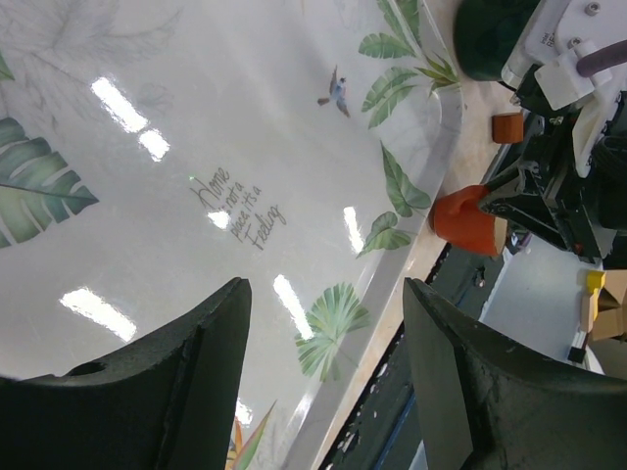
closer one? the spot at (287, 143) / the spot at (430, 258)
spot at (287, 143)
closer one? the spot at (217, 205) / the spot at (461, 193)
spot at (217, 205)
closer one? the spot at (608, 240) / the spot at (484, 37)
spot at (608, 240)
